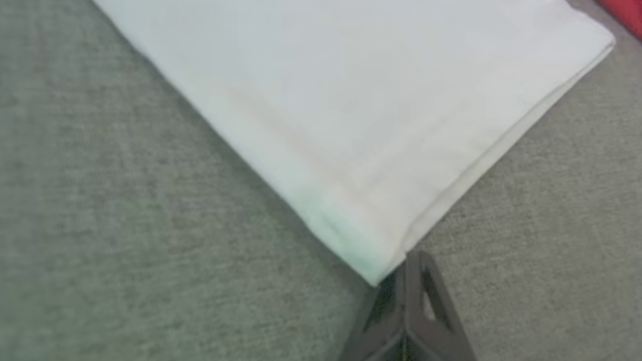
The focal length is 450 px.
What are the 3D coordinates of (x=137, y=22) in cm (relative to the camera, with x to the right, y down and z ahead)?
(-3.8, -3.3, 10.7)

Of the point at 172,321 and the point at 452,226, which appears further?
the point at 452,226

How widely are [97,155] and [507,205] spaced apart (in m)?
0.094

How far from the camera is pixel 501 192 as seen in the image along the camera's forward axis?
115mm

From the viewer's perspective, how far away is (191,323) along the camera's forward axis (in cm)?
8.2

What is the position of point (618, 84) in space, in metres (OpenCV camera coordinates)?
(0.109, -0.037, 0.153)

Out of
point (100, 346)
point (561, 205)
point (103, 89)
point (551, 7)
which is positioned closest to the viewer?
point (100, 346)

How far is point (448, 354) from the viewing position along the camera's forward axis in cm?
7.1

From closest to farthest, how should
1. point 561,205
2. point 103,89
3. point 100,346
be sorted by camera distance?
point 100,346 → point 103,89 → point 561,205

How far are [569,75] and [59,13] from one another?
138 mm

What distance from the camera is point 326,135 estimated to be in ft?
0.347

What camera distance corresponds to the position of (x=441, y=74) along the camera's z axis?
0.124m

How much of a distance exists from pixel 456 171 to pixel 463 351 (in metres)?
0.053

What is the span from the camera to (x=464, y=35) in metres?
0.134

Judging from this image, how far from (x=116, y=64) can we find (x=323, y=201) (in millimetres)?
50

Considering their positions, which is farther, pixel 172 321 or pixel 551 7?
pixel 551 7

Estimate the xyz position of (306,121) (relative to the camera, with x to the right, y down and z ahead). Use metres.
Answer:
(-0.003, -0.013, 0.107)

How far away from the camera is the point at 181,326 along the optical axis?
0.267 ft

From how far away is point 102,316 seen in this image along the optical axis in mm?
79

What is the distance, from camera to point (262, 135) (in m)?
0.102

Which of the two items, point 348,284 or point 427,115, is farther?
point 427,115

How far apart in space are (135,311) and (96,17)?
0.063m
